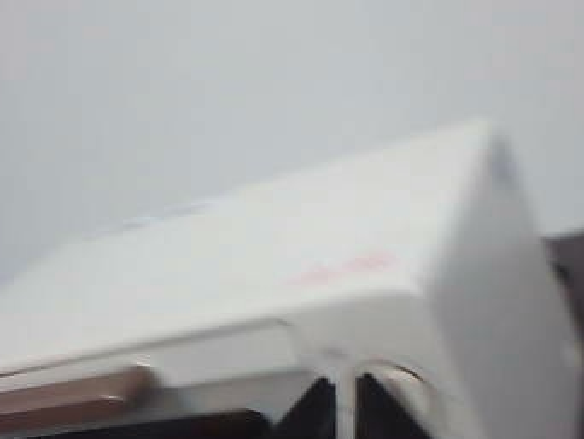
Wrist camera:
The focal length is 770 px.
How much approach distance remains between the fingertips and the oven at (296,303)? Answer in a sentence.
To be level with the oven at (296,303), the gripper must still advance 7.0 in.

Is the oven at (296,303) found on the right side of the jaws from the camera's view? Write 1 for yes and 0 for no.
0

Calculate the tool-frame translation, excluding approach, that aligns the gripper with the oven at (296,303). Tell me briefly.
Move the gripper 0.8 in left and 3.0 in down.

